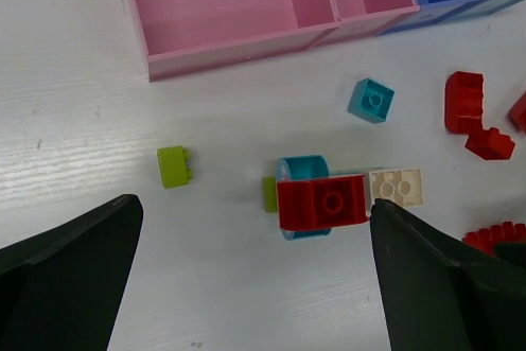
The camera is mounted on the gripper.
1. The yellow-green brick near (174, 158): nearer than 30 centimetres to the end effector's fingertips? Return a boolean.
true
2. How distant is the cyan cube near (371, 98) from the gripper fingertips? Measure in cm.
about 27.9 centimetres
